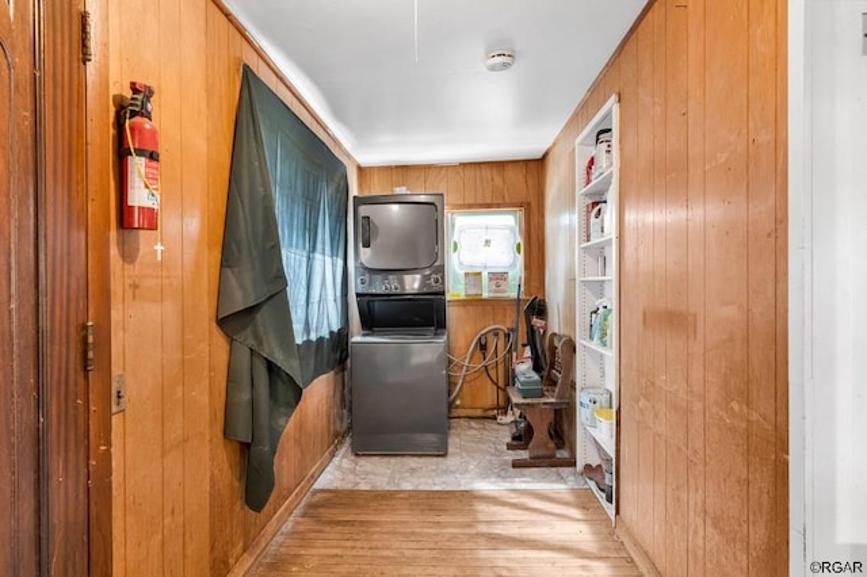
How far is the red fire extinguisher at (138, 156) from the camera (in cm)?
104.0
